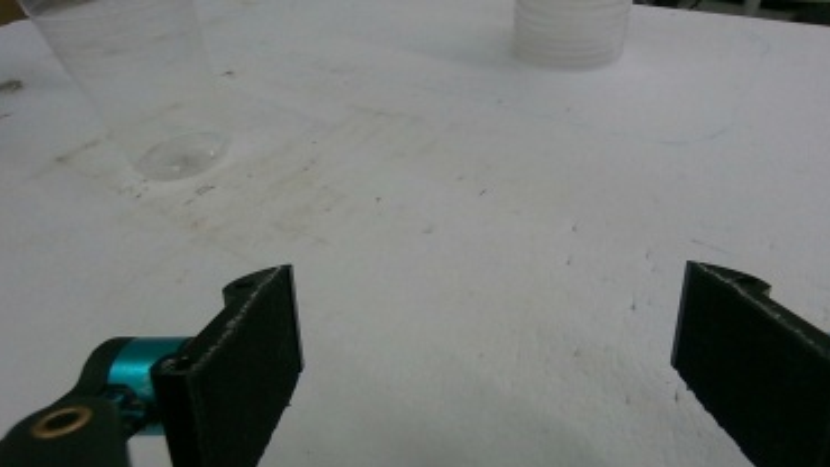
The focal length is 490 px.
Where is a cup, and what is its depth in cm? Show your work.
Location: (126, 43)
Endpoints: (90, 100), (198, 27)
Span in the image = sqrt((198 - 90)^2 + (100 - 27)^2) = 130 px
Physical span: about 5.6 cm
Depth = focal length * physical span / span in the image = 490 * 5.6 / 130 = 21.1 cm
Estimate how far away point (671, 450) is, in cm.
12.2
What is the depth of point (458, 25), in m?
0.366
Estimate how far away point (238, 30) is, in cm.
39.6
